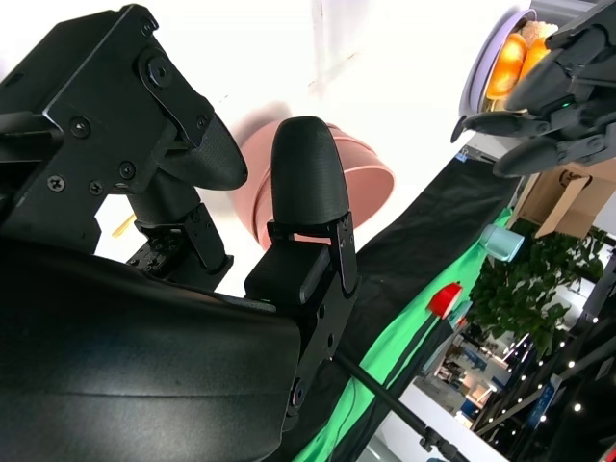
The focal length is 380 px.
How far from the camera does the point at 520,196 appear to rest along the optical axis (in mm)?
1944

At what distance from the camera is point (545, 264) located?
364.5cm

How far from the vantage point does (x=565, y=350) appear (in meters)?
5.814

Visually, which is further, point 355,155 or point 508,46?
point 508,46

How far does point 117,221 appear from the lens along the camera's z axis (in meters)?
0.270

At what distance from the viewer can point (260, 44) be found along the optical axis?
0.934 ft

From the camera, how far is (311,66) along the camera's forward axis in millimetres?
340

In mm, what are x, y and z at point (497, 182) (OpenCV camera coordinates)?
(504, -138, 1021)

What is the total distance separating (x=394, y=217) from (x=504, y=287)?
11.019ft

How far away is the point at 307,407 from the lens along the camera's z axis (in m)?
0.808

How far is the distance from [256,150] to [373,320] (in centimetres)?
65.9

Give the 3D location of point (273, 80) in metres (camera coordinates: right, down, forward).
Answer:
(-0.031, -0.127, 0.314)

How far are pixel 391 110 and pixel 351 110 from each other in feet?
0.312

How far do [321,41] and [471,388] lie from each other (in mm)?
7678

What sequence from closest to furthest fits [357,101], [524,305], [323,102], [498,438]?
[323,102] < [357,101] < [524,305] < [498,438]

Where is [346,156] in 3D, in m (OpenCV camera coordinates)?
(0.027, -0.060, 0.295)

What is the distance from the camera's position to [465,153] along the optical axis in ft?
3.484

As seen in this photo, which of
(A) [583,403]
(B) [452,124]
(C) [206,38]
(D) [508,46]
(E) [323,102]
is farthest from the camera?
(A) [583,403]

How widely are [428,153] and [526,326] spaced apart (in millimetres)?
3431

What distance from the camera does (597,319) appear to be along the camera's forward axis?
5.344m

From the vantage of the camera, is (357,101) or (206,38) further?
(357,101)

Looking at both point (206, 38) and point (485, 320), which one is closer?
point (206, 38)

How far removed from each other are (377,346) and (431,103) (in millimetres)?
530
